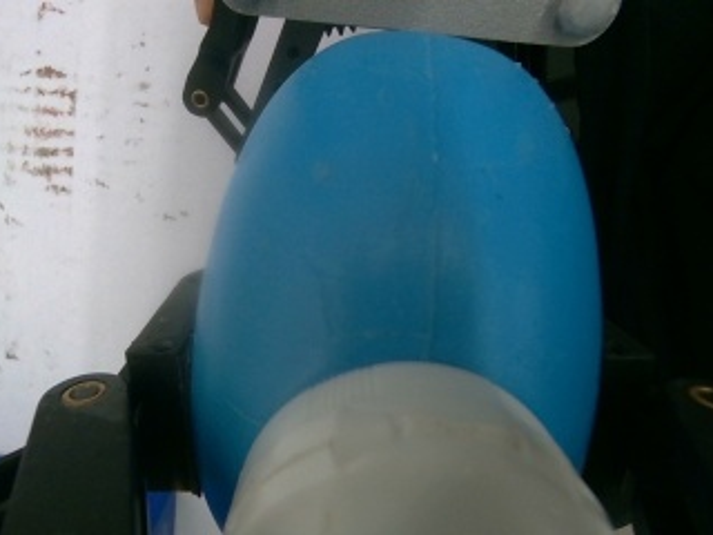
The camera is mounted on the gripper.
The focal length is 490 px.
<question>Between point [709, 433] and point [72, 112], which is further from where the shot was taken?</question>
<answer>point [72, 112]</answer>
<question>How far into the scene is the rounded blue shoulder near [399, 246], counting from the camera, in inches? Number only.</question>
<answer>2.4</answer>
<question>How far back from the lens is point [103, 259], in inches? Number only.</question>
<answer>11.4</answer>
<question>What's the camera depth reading for point [168, 473], in inches? Number only.</question>
<answer>3.0</answer>
<question>How far is point [112, 65] from where the picture was taken, in inches? Number only.</question>
<answer>10.5</answer>
<question>Does point [23, 362] fall at a range of less than 20 inches from the camera? Answer yes or no.</question>
<answer>yes</answer>
<question>Give me the range from the camera to point [10, 70]. Give it in inches. Number only.</question>
<answer>10.3</answer>
<question>how far the rounded blue shoulder near [399, 246] from point [10, 70]
Give it in inches. Number only.</question>
<answer>12.2</answer>
